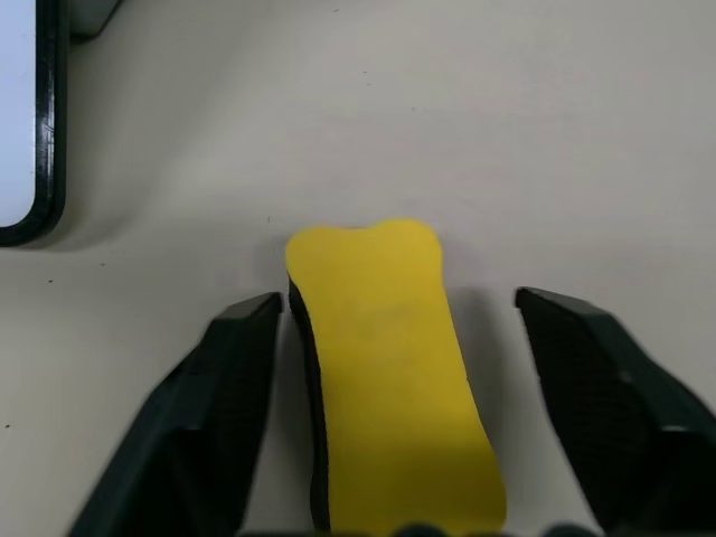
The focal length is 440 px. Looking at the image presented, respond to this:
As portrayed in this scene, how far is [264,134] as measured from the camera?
0.414 ft

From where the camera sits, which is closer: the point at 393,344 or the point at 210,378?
the point at 210,378

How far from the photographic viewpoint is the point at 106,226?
0.361 ft

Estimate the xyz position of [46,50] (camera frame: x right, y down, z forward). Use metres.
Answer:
(-0.067, -0.048, 0.096)

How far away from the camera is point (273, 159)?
0.124 metres

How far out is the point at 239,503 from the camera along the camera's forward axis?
0.244ft

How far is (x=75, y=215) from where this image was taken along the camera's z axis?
110 millimetres

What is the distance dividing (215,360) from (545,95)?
13.9 cm

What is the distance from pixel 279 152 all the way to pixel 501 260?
2.73 inches

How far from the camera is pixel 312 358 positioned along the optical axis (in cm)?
9.5

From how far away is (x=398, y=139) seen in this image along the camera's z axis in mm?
134

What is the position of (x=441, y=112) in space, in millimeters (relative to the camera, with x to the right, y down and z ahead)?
(28, -49, 140)

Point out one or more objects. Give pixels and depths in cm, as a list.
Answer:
- yellow eraser (387, 357): 9.5 cm

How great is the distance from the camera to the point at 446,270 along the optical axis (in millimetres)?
120

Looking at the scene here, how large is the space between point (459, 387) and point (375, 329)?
0.022 m

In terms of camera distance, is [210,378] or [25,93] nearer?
[210,378]

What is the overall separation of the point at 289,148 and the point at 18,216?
2.64 inches
